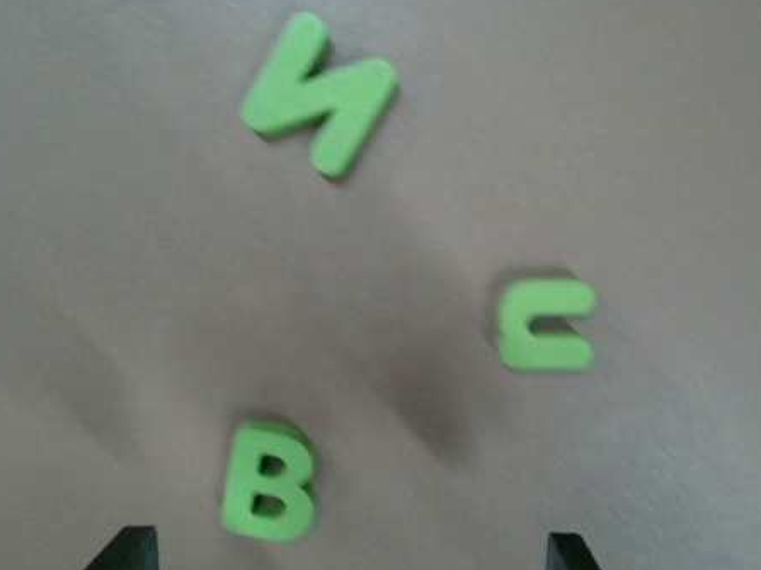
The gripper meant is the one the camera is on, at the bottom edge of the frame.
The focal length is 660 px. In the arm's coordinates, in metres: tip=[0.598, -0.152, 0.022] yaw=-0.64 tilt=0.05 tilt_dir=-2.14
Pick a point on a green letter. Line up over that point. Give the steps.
Green letter: pixel (266, 492)
Spot straight below the gripper: (359, 511)
Offset right in the picture ≈ -0.025 m
Offset up in the picture ≈ 0.010 m
Picture right, in the arm's axes = (cos(yaw), sin(yaw)) = (cos(-0.64), sin(-0.64)) = (0.802, -0.597)
Picture up, in the arm's axes = (-sin(yaw), cos(yaw)) = (0.597, 0.802)
Move = offset right × picture right + offset up × picture up = -0.025 × (0.802, -0.597) + 0.010 × (0.597, 0.802) = (-0.014, 0.023) m
Target = tip + move = (0.598, -0.152) + (-0.014, 0.023) = (0.584, -0.129) m
Length of the move = √((-0.014)² + 0.023²) = 0.027 m
Lined up before moving (within 0.02 m)? 0.027 ≥ 0.02, so no
